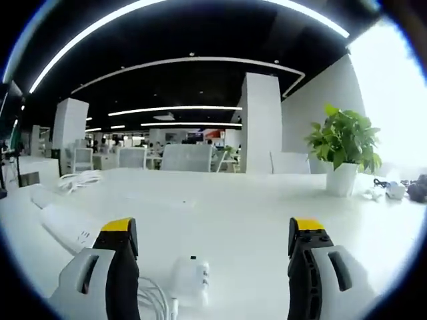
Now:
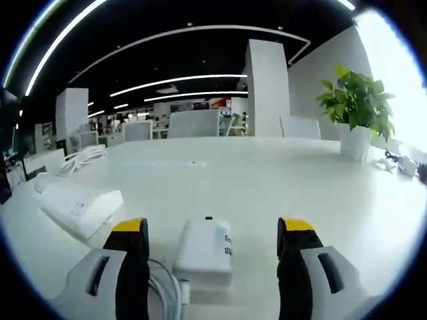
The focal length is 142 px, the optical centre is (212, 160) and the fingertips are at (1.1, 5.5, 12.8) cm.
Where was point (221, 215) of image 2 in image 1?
[206, 254]
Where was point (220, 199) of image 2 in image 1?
[206, 239]
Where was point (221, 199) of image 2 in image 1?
[206, 240]
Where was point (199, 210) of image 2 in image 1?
[187, 248]
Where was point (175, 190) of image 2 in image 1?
[167, 228]
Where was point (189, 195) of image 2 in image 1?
[179, 234]
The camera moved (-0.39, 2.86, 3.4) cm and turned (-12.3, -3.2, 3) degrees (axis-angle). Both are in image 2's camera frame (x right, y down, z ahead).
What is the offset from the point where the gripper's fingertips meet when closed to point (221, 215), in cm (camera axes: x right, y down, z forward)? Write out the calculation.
Same point in image 1: (206, 254)
Lens distortion: too large to triangulate
Depth ≈ 17.3 cm
Right of the camera ≈ 1.2 cm
Down from the camera ≈ 7.2 cm
Offset = (right, down, depth) − fingertips = (1.2, 7.2, 17.3) − (1.1, 5.5, 12.8) = (0.1, 1.7, 4.5) cm
Between the fingers? no
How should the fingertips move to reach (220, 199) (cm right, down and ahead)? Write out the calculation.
Same point in image 1: (206, 239)
Lens distortion: too large to triangulate
Depth ≈ 21.4 cm
Right of the camera ≈ 1.2 cm
Down from the camera ≈ 6.1 cm
Offset = (right, down, depth) − fingertips = (1.2, 6.1, 21.4) − (1.1, 5.5, 12.8) = (0.1, 0.6, 8.6) cm
Between the fingers? no
